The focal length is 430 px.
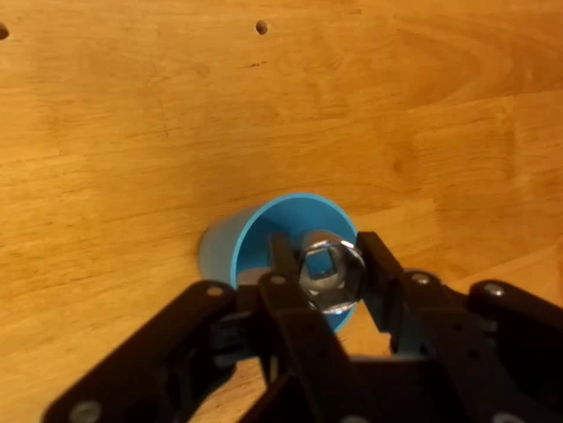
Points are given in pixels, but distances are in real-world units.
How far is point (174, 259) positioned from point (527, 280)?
1.155 ft

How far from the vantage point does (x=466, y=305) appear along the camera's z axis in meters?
0.13

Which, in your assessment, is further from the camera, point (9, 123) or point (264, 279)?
point (9, 123)

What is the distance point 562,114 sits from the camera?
46.3cm

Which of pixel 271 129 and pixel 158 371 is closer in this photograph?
pixel 158 371

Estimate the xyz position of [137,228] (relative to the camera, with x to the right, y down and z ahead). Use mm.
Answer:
(-88, 11, 257)

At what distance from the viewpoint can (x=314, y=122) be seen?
12.59 inches

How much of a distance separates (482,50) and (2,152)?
1.302 feet

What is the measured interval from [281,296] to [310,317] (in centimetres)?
1.9

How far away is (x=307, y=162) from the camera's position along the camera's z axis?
0.32 m

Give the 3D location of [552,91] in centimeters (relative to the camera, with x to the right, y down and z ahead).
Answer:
(27.2, -12.1, 45.6)

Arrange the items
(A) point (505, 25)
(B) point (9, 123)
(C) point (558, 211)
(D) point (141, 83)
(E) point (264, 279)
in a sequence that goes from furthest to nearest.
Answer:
(C) point (558, 211)
(A) point (505, 25)
(D) point (141, 83)
(B) point (9, 123)
(E) point (264, 279)

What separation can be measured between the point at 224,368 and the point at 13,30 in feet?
0.73

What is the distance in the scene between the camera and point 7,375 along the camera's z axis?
224 mm

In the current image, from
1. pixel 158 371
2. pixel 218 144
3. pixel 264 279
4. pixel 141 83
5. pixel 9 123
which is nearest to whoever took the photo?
pixel 158 371

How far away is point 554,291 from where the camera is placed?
458mm

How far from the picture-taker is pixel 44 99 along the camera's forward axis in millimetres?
234

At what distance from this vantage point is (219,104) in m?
0.28

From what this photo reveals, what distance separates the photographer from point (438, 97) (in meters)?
0.38

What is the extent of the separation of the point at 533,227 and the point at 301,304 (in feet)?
1.34

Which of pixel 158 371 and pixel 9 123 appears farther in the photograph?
pixel 9 123

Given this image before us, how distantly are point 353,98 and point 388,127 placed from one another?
4.0 centimetres

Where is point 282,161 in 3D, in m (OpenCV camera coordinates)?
(0.001, -0.036, 0.306)
